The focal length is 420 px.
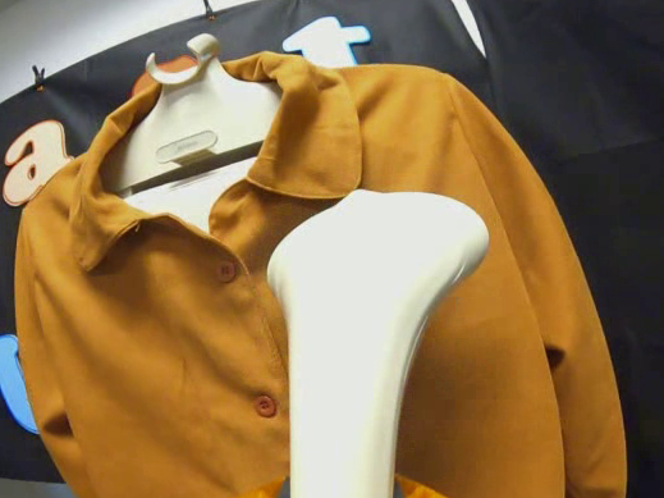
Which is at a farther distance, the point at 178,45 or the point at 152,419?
the point at 178,45

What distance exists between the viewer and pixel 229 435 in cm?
25.0

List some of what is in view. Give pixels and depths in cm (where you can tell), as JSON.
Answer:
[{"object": "brown button-up shirt", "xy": [152, 338], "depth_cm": 26.8}, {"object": "white hanger", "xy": [189, 133]}, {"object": "white garment steamer", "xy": [352, 364], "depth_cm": 12.6}]

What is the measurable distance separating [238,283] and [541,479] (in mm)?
253

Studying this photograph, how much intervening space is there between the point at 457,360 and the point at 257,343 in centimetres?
12.6

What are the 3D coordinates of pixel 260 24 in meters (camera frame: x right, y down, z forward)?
(-0.185, -0.676, 0.934)

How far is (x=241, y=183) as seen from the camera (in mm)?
273

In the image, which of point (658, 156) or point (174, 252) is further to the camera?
point (658, 156)

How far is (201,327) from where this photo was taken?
0.858 feet

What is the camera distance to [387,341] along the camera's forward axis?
0.429 ft

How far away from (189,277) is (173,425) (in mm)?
123

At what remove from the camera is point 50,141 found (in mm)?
880

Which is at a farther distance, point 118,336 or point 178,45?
point 178,45

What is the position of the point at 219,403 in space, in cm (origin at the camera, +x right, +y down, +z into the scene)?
(-7.7, 11.7, 25.5)

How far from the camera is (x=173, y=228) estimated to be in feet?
0.870

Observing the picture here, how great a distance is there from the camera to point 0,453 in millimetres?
757

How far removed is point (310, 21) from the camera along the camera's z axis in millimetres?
938

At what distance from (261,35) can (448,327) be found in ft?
3.280
